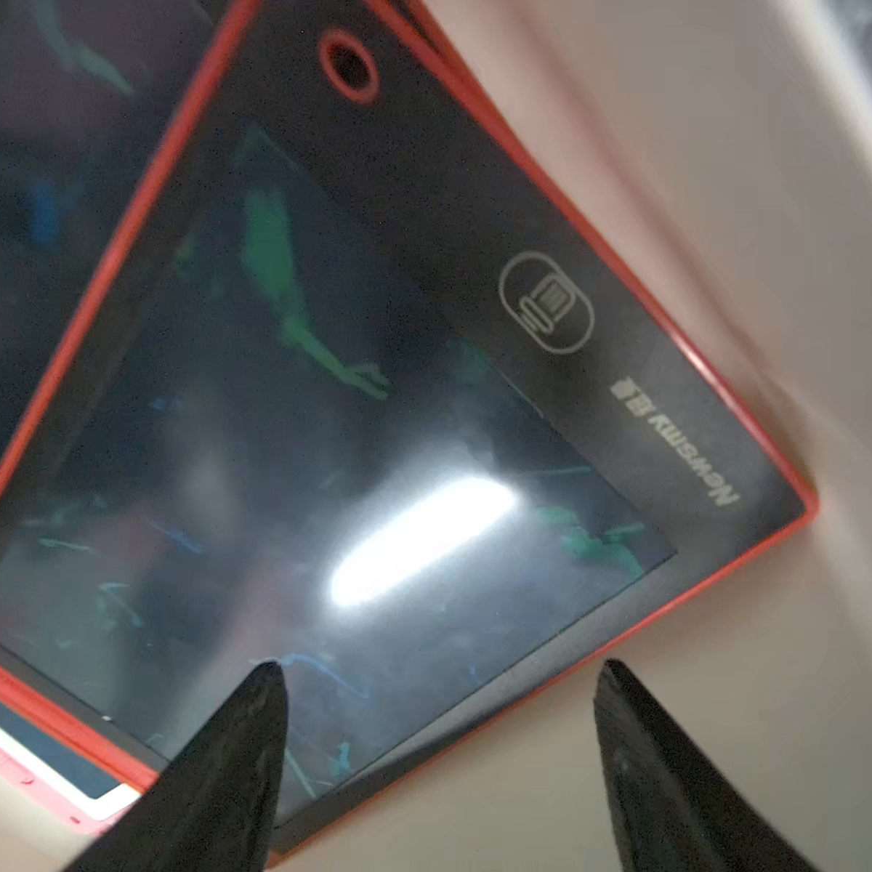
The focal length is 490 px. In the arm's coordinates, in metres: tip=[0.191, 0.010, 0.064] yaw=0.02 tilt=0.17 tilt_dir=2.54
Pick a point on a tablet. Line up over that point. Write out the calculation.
Tablet: at (380, 455)
Spot straight below the gripper: (464, 592)
Error right in the image ≈ -0.020 m
Error up in the image ≈ 0.034 m
Image right, in the arm's axes = (cos(yaw), sin(yaw)) = (cos(0.02), sin(0.02)) = (1.000, 0.020)
Image up, in the arm's axes = (-sin(yaw), cos(yaw)) = (-0.020, 1.000)
Move = error right * image right + error up * image up = -0.020 * (1.000, 0.020) + 0.034 * (-0.020, 1.000) = (-0.021, 0.034) m
Target = tip + move = (0.191, 0.010) + (-0.021, 0.034) = (0.170, 0.044) m
Length of the move = sqrt((-0.021)^2 + 0.034^2) = 0.040 m
Lined up before moving (within 0.02 m)? 0.040 >= 0.02, so no
